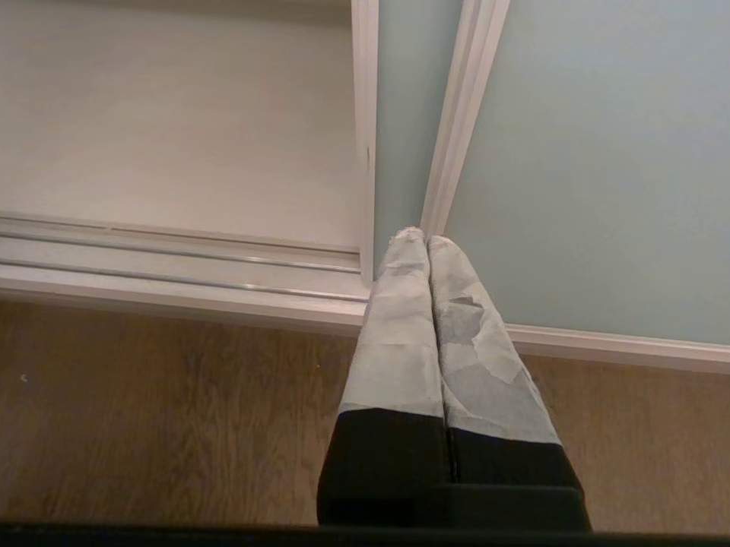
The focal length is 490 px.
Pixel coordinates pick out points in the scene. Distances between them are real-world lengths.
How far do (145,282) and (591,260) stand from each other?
1.860ft

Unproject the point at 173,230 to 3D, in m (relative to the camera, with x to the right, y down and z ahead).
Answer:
(-0.273, -0.062, 0.708)

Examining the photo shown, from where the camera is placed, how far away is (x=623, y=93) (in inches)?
10.91

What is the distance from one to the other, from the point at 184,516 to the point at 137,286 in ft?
1.022

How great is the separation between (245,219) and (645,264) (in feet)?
1.690

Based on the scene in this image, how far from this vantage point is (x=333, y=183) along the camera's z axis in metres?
0.740

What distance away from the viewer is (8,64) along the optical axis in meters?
0.824

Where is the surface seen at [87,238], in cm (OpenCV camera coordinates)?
(-39.6, -4.9, 70.6)

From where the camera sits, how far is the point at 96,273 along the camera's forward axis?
0.688 m

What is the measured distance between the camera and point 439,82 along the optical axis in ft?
1.070

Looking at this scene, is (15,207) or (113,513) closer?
(113,513)

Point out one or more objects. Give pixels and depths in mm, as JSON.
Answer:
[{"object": "wooden floor", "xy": [118, 411], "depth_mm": 680}]

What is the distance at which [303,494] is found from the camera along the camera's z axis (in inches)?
25.22

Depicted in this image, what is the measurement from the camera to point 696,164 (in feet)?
1.071

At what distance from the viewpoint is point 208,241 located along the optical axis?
27.77 inches

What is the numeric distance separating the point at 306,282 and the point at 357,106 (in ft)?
1.192

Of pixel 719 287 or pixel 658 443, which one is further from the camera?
pixel 658 443

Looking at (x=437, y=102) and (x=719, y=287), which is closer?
(x=437, y=102)
